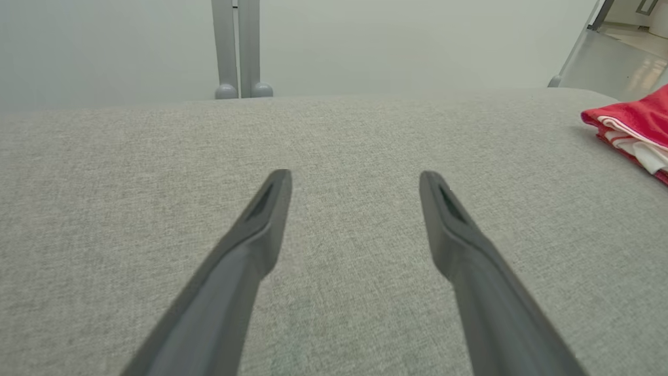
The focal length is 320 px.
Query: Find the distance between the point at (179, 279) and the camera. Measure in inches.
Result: The camera is 6.0 inches from the point at (179, 279).
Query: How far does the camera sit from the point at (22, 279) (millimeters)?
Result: Somewhere near 144 millimeters.
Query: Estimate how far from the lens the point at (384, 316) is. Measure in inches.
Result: It's roughly 6.0 inches from the lens.
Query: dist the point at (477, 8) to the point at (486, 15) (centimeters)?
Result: I'd say 3.9 centimeters.
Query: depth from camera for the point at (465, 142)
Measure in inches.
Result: Around 11.1 inches.
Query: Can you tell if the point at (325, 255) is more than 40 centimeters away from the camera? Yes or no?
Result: no
